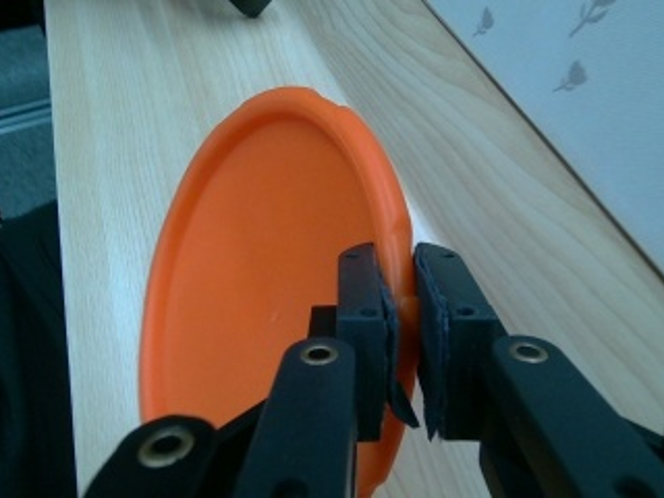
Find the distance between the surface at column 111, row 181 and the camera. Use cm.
That's 25.7 cm.

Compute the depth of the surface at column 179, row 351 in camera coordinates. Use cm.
Estimated at 19.4 cm.

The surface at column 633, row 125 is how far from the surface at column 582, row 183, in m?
Roughly 0.051 m in a straight line.

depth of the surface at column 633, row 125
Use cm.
About 18.8 cm.

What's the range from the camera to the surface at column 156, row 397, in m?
Around 0.188 m.

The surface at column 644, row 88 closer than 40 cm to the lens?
Yep

